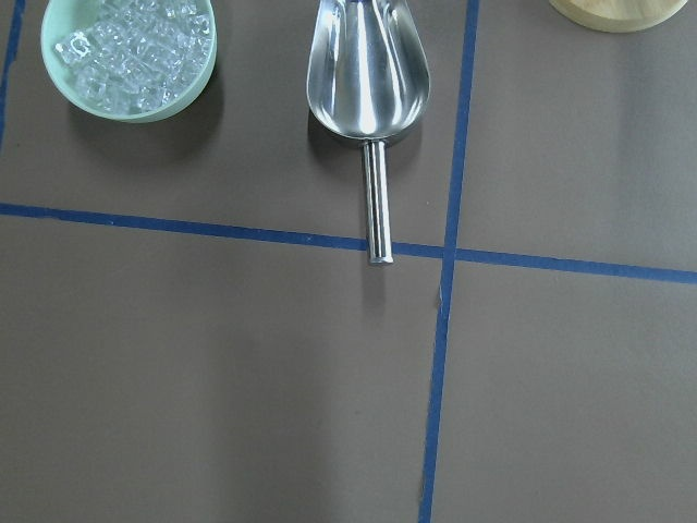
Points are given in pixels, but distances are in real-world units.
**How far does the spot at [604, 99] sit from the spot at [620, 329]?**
19.4 cm

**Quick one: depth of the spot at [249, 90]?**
43.6 cm

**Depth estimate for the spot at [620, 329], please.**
41.4 cm

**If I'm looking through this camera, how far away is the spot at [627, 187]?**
42.2 cm

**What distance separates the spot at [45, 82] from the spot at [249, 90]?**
18.2 cm

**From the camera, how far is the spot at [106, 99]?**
39.6 cm

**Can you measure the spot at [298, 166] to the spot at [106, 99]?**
15.9 cm

